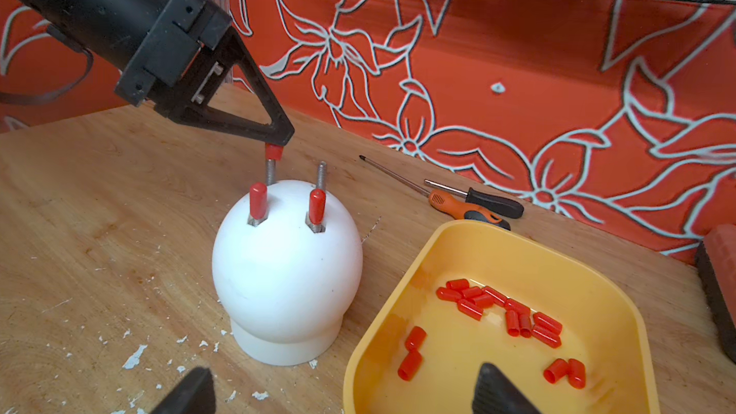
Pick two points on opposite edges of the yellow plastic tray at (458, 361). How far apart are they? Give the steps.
Physical size ≈ 20.5 cm
Opposite edges: (349, 361), (650, 361)
Size in the image = 650 − 349 = 301 px
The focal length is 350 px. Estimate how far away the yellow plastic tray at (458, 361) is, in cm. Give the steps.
Depth = focal length × physical size / size in the image = 350 × 20.5 / 301 = 23.8 cm
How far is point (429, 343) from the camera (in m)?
0.30
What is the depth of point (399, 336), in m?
0.29
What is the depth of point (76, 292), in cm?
31.0
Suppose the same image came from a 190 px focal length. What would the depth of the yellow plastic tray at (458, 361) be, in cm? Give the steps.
Depth = focal length × physical size / size in the image = 190 × 20.5 / 301 = 12.9 cm
